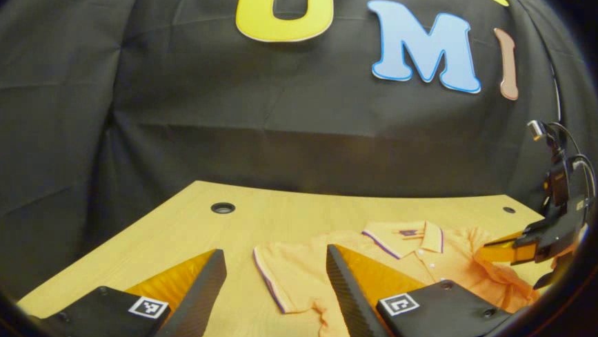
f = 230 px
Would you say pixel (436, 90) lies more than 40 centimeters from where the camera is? Yes
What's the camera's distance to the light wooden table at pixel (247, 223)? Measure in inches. Maybe 18.0 inches.
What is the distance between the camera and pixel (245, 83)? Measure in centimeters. I'd estimate 58.6 centimeters.
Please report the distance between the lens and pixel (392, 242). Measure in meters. Close to 0.396 meters.
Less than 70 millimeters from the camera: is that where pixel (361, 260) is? No
